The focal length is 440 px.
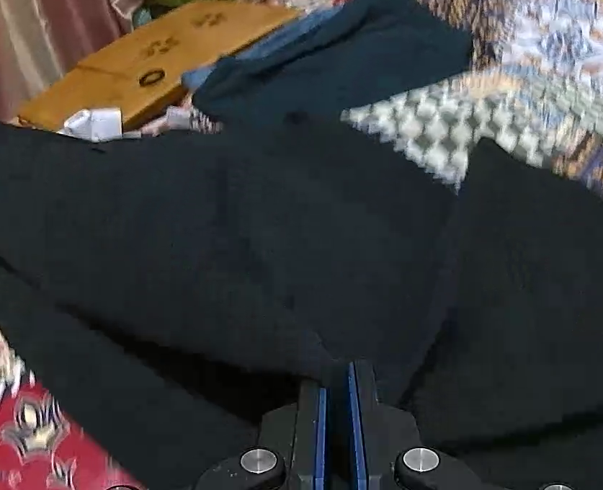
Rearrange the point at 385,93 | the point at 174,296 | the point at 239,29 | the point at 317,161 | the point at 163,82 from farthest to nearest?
the point at 239,29, the point at 163,82, the point at 385,93, the point at 317,161, the point at 174,296

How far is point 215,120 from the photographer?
484mm

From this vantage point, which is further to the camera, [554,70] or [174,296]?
[554,70]

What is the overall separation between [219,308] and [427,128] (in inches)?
9.83

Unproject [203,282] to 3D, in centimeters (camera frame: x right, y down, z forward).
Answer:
(-3.2, 1.2, 14.4)

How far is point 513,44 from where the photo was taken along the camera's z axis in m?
0.562

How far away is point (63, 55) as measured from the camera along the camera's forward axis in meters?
1.409

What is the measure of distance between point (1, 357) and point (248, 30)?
2.435 ft

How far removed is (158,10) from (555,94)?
179.6 centimetres

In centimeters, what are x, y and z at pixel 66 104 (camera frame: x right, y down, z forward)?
(-41.1, -24.8, 67.6)

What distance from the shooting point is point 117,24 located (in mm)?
1523

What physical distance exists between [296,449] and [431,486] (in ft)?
0.090

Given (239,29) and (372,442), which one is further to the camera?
(239,29)

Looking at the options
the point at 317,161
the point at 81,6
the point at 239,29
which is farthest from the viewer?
the point at 81,6

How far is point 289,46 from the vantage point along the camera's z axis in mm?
532

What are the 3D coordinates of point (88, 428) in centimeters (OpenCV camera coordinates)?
(-7.5, 6.2, 13.2)

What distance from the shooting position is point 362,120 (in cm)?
36.0

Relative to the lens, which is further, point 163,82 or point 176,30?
point 176,30

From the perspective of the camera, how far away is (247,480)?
0.070 m

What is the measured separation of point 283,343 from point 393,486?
0.063 meters

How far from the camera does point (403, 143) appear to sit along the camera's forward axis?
1.068 ft

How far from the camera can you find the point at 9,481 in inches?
4.78

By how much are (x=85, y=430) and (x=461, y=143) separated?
312mm
